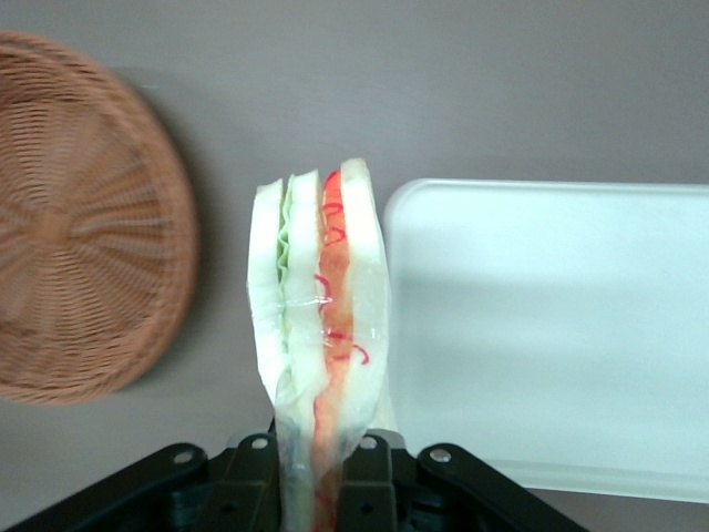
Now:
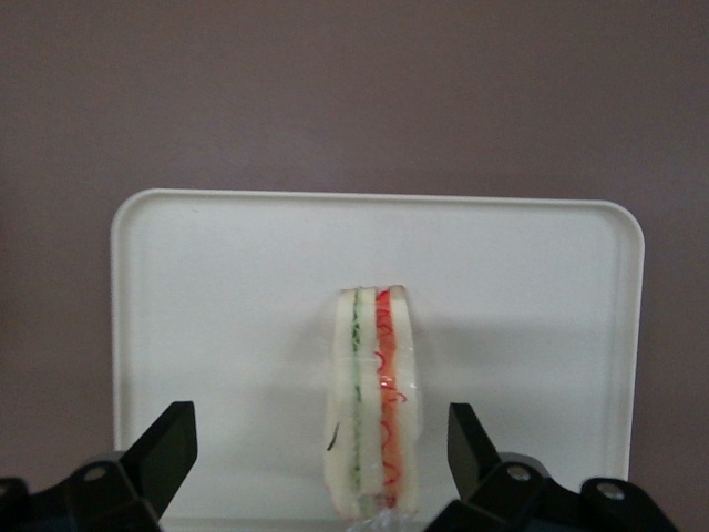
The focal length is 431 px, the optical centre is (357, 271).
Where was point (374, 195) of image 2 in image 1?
[621, 181]
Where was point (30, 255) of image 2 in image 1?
hidden
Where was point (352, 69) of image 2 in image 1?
[610, 60]
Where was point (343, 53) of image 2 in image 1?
[602, 44]
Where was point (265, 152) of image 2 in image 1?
[519, 141]
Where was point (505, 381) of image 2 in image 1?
out of view
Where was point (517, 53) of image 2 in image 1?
out of view
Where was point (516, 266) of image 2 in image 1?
out of view
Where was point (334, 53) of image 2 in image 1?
[592, 45]
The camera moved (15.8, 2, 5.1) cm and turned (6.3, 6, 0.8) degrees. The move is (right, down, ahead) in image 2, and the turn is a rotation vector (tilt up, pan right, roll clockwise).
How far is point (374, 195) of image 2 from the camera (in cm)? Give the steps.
Same point in image 1: (621, 181)
Lens distortion: small
Without the rotation = (621, 181) rotated by (-6.3, -6, -0.8) degrees = (558, 230)
Disparity in x = 558 - 374 = 184 px
Pixels from centre = 558 - 357 = 201 px
Depth = (focal length × move right - pixels from centre × move ahead) / disparity = (431 × 15.8 - 201 × 5.1) / 184 = (6809.8 - 1025.1) / 184 = 5784.7 / 184 = 31.4 cm
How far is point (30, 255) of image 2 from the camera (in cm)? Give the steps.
Same point in image 1: hidden, so can't triangulate
Estimated depth ≈ 31.5 cm
